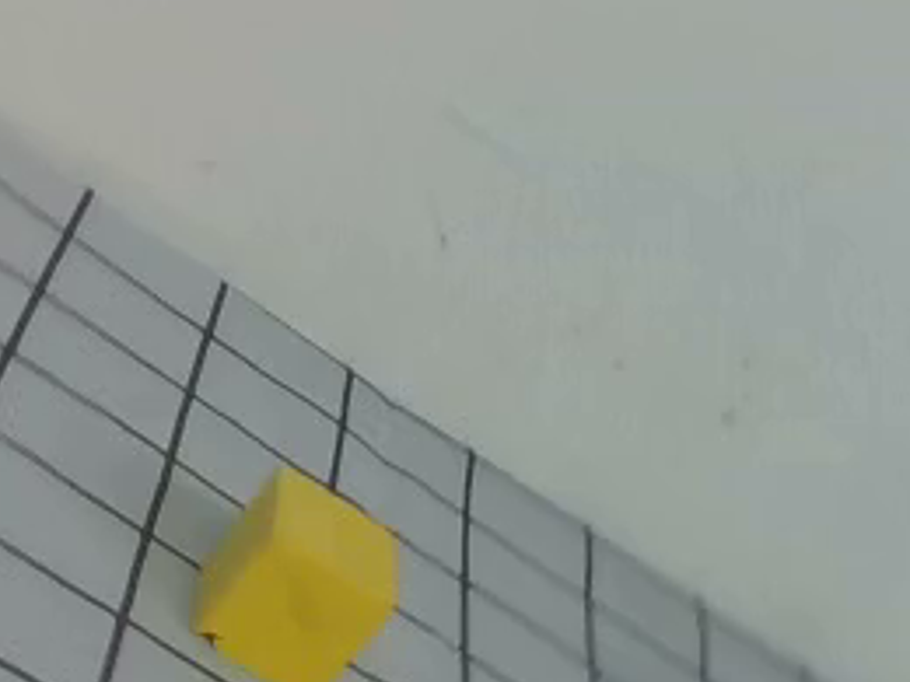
**the yellow cube at column 295, row 585, width
Report lengths in mm. Answer in JSON.**
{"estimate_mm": 43}

**What is the depth value of the yellow cube at column 295, row 585? Report lengths in mm. Answer in JSON.**
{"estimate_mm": 506}

